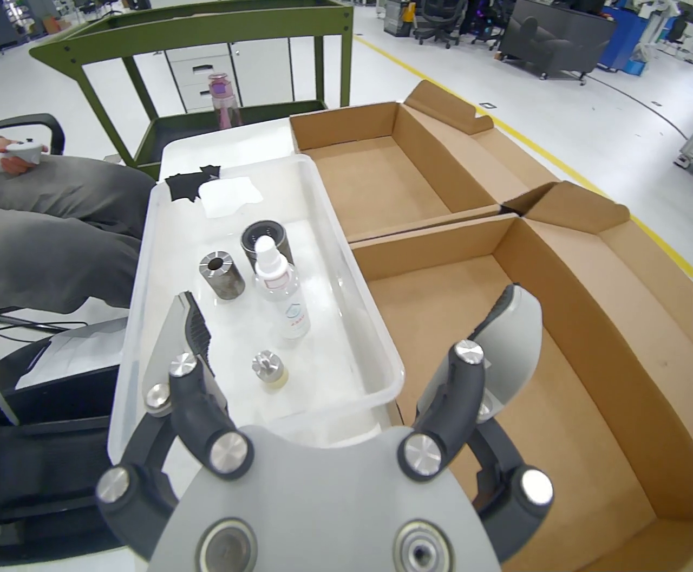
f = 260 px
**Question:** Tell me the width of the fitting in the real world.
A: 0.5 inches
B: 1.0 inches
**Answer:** B

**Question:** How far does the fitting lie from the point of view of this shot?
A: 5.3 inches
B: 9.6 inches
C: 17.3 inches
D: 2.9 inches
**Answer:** B

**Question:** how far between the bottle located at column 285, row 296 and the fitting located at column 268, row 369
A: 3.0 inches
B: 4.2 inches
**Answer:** A

